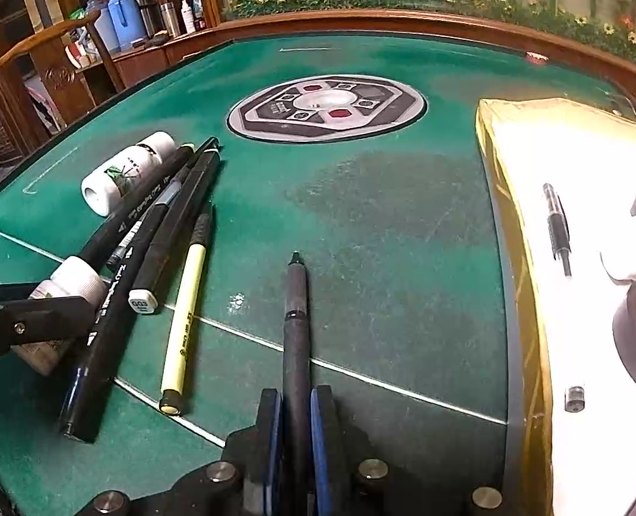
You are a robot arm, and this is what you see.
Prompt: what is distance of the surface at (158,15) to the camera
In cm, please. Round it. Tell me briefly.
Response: Around 136 centimetres.

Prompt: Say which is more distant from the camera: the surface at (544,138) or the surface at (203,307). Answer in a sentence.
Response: The surface at (544,138), it's more distant.

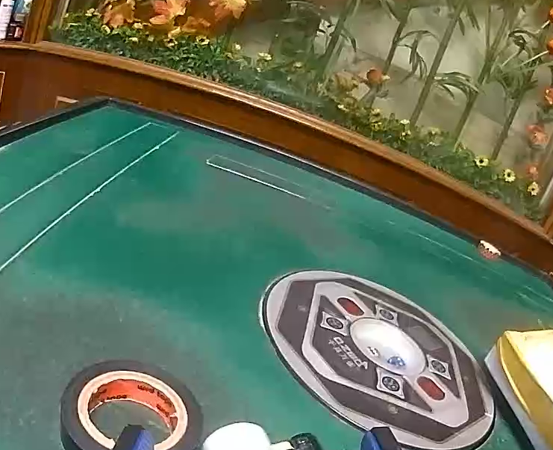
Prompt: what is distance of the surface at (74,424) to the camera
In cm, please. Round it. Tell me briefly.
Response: Around 15 centimetres.

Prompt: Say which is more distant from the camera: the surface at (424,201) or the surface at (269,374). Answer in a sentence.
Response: The surface at (424,201), it's more distant.

